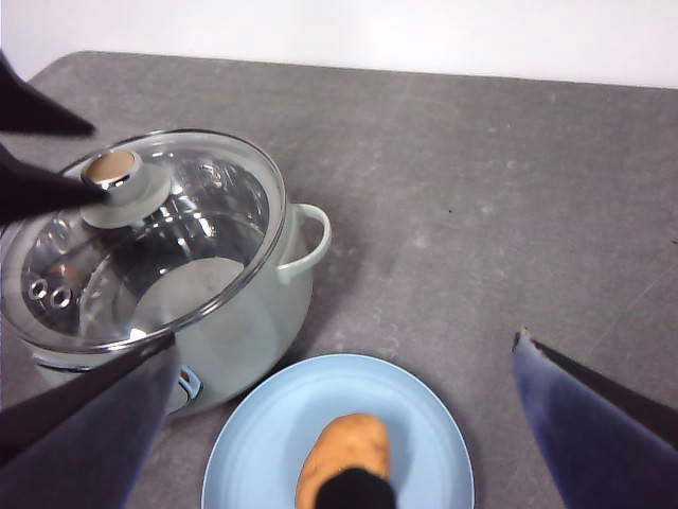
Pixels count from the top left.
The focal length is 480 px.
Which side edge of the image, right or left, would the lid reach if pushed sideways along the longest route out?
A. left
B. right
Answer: B
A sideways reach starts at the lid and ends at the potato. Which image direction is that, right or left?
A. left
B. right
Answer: B
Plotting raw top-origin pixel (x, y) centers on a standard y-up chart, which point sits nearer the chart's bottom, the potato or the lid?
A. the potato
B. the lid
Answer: B
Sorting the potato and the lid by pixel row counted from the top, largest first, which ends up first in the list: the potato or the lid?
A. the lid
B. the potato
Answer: B
